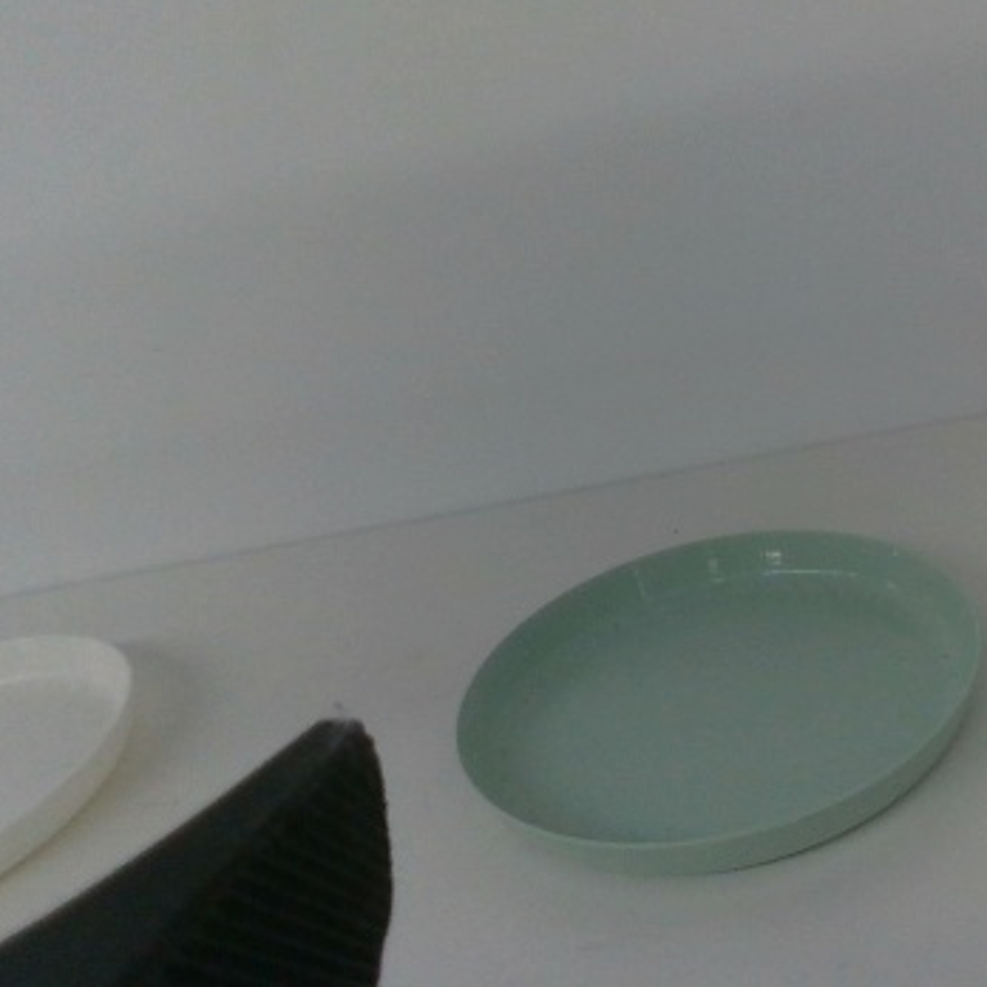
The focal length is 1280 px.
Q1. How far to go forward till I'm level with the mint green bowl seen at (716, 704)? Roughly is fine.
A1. 30 centimeters.

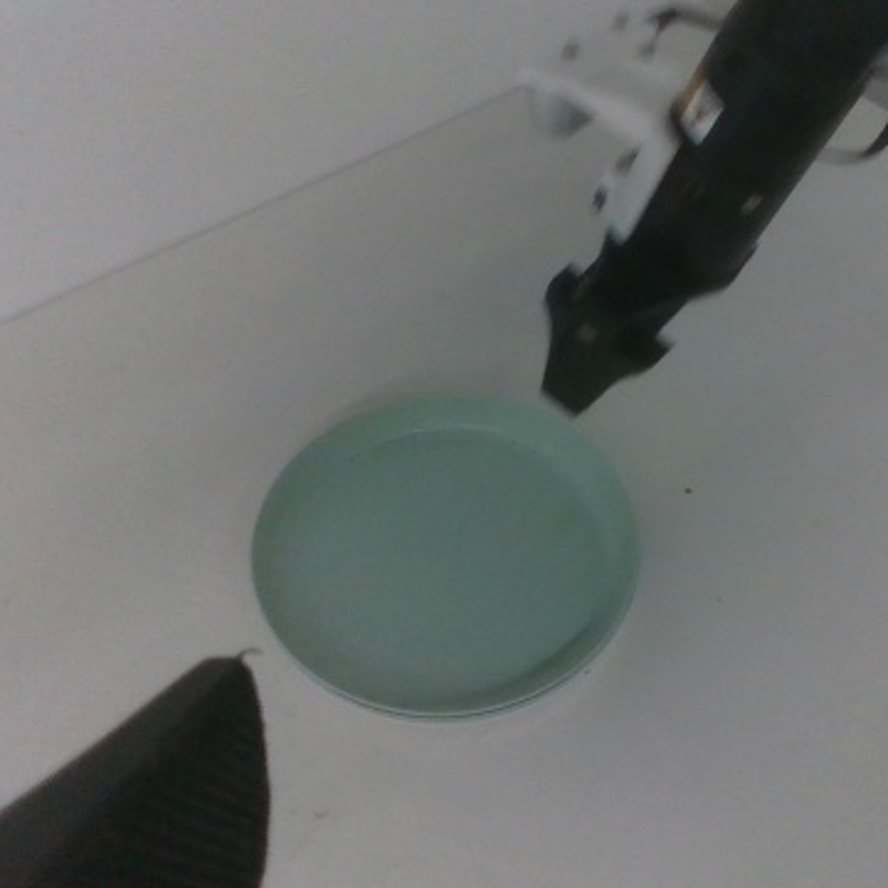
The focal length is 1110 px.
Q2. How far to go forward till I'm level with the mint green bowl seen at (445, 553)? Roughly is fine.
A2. 40 centimeters.

